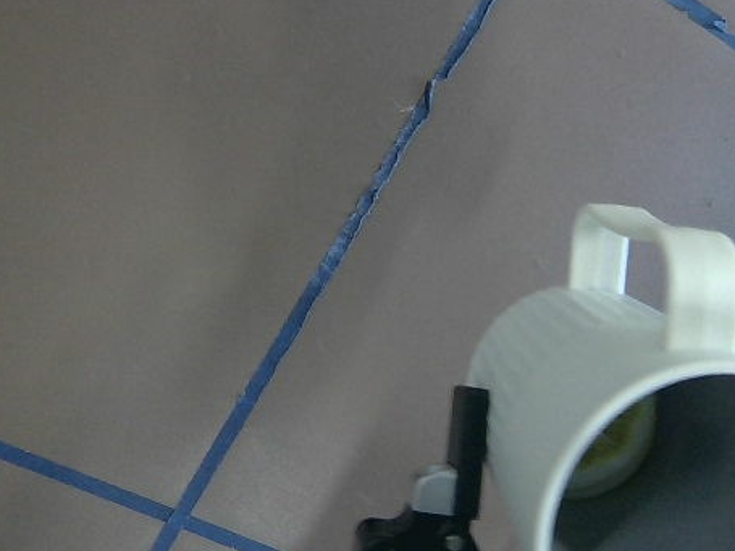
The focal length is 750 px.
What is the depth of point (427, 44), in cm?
39.1
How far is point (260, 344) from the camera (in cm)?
41.7
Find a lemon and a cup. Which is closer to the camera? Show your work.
Lemon: pixel (625, 440), depth ≈ 24.2 cm
Cup: pixel (579, 375), depth ≈ 18.6 cm
Comparison: 18.6 < 24.2
Answer: cup
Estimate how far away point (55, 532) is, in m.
0.424
